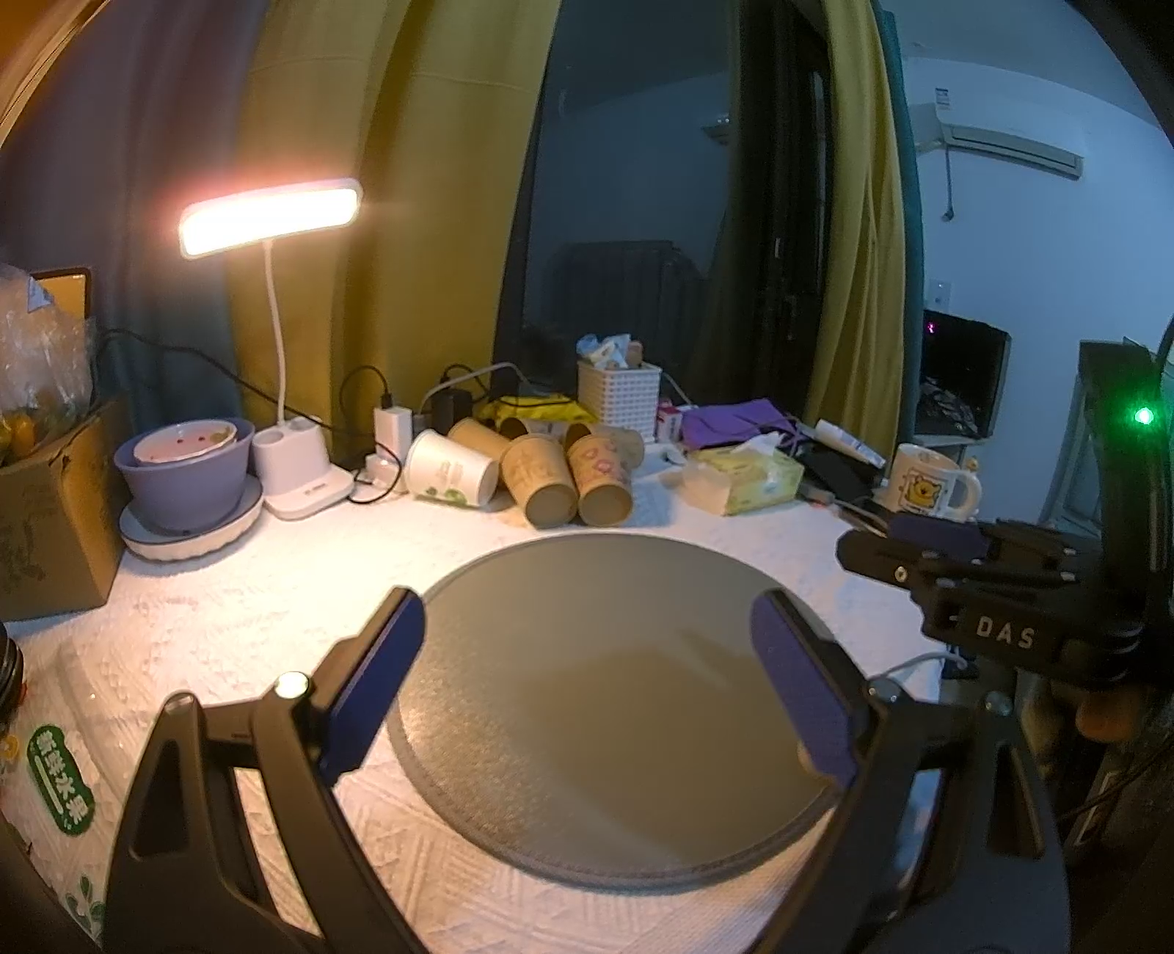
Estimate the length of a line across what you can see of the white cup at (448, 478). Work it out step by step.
Actual size ≈ 6.2 cm
Edge pixels: (440, 501), (462, 445)
Size in the image = sqrt((462 - 440)^2 + (501 - 445)^2) = 60 px
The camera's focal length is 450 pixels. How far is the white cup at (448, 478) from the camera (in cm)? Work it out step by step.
Distance from the camera = focal length * actual size / size in the image = 450 * 6.2 / 60 = 46.5 cm
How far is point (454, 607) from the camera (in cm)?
30.6
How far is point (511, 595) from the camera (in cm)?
32.7
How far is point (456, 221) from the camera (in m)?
0.460
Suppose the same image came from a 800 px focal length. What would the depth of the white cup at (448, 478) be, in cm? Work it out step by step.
Distance from the camera = focal length * actual size / size in the image = 800 * 6.2 / 60 = 82.7 cm
